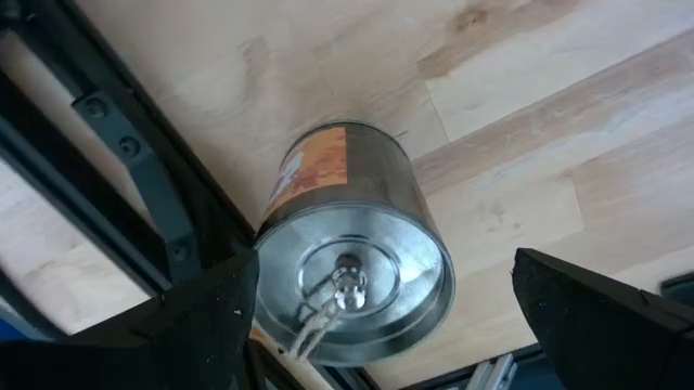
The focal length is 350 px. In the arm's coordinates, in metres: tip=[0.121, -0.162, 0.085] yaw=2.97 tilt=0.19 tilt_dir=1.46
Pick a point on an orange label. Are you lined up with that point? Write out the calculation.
Orange label: at (315, 166)
Going straight down, the gripper lands at: (378, 228)
Gap right in the image ≈ -0.024 m
Gap up in the image ≈ 0.009 m
Image right, in the arm's axes = (cos(yaw), sin(yaw)) = (cos(2.97), sin(2.97)) = (-0.985, 0.171)
Image up, in the arm's axes = (-sin(yaw), cos(yaw)) = (-0.171, -0.985)
Move = gap right × image right + gap up × image up = -0.024 × (-0.985, 0.171) + 0.009 × (-0.171, -0.985) = (0.022, -0.013) m
New position = tip + move = (0.121, -0.162) + (0.022, -0.013) = (0.143, -0.175) m
Distance to move = √(0.022² + (-0.013)²) = 0.026 m
Lined up (within 0.02 m)? 0.026 ≥ 0.02, so no
